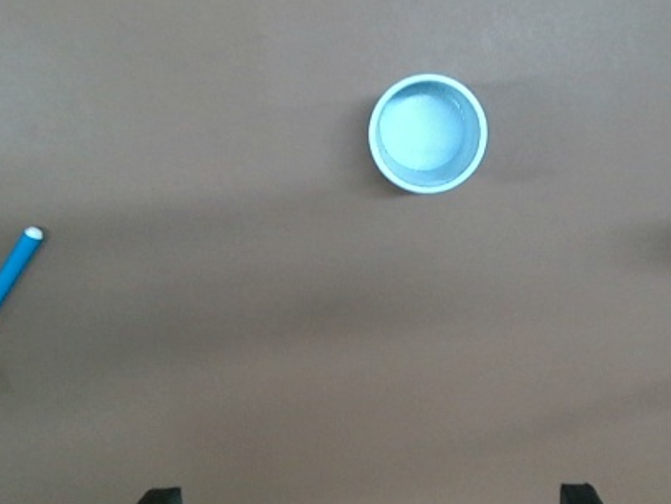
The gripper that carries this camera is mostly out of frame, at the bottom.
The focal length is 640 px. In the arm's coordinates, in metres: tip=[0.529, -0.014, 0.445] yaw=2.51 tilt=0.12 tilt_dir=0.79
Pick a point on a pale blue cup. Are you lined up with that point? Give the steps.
Pale blue cup: pixel (428, 129)
Spot straight below the gripper: (407, 219)
Offset right in the picture ≈ 0.021 m
Offset up in the picture ≈ 0.083 m
Picture right, in the arm's axes = (cos(yaw), sin(yaw)) = (cos(2.51), sin(2.51)) = (-0.807, 0.590)
Picture up, in the arm's axes = (-sin(yaw), cos(yaw)) = (-0.590, -0.807)
Move = offset right × picture right + offset up × picture up = 0.021 × (-0.807, 0.590) + 0.083 × (-0.590, -0.807) = (-0.066, -0.055) m
New position = tip + move = (0.529, -0.014) + (-0.066, -0.055) = (0.463, -0.069) m
Length of the move = √((-0.066)² + (-0.055)²) = 0.086 m
Lined up (within 0.02 m)? 0.086 ≥ 0.02, so no
